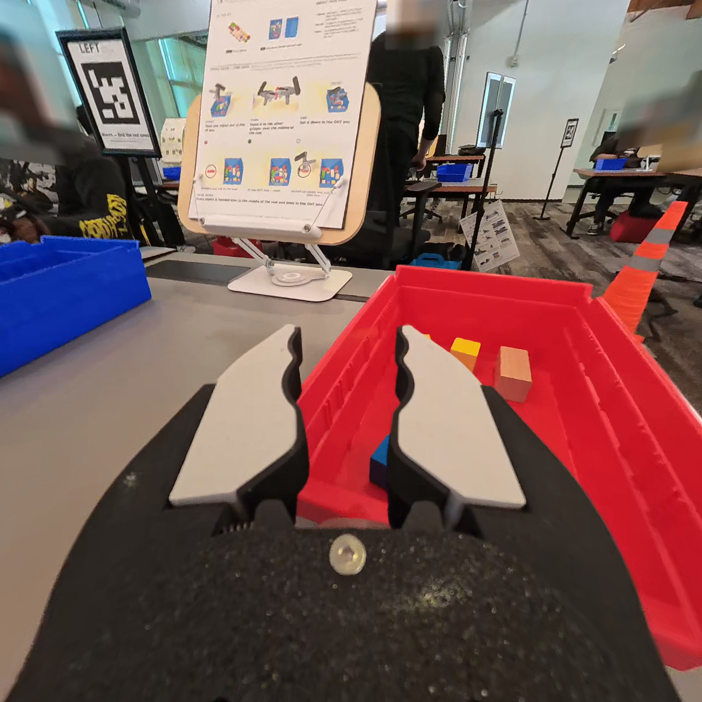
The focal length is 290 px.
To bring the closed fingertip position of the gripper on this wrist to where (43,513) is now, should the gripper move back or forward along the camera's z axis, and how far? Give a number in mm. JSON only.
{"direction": "forward", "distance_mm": 80}

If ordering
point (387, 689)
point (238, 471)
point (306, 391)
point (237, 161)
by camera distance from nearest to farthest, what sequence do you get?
point (387, 689), point (238, 471), point (306, 391), point (237, 161)

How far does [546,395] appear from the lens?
0.32 metres

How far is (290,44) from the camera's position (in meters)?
0.45

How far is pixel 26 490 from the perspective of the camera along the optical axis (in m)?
0.24

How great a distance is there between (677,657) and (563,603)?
0.16 meters

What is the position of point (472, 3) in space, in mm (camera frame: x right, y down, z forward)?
(1663, -4758, 4028)

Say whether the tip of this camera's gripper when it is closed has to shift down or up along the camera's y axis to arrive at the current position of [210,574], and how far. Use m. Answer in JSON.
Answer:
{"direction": "down", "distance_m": 0.045}

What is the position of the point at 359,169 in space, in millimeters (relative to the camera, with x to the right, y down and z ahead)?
(13, -266, 433)

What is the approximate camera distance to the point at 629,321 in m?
1.48

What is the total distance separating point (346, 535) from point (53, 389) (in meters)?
0.45

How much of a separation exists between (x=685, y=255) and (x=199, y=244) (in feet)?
17.07

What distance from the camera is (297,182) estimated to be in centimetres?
45.7

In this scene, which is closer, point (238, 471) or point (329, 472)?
point (238, 471)

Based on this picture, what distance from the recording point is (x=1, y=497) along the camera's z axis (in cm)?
23.4

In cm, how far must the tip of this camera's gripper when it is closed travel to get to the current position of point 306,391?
6.3

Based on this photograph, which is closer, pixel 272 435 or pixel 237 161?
pixel 272 435

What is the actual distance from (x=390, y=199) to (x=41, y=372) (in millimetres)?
1114

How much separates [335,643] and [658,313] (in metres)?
2.75

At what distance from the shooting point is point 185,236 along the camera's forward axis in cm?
388.2

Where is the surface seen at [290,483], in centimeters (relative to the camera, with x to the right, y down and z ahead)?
(-1.5, 3.2, 7.2)

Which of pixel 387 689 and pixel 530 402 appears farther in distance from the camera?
pixel 530 402

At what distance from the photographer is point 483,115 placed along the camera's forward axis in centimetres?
155.4

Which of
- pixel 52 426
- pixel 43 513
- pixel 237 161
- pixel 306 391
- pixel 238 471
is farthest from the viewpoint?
pixel 237 161

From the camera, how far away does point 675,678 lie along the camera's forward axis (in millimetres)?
149

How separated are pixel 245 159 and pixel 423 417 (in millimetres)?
553

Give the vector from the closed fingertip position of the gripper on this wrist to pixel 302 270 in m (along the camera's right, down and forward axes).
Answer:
(-0.108, -0.171, 0.518)
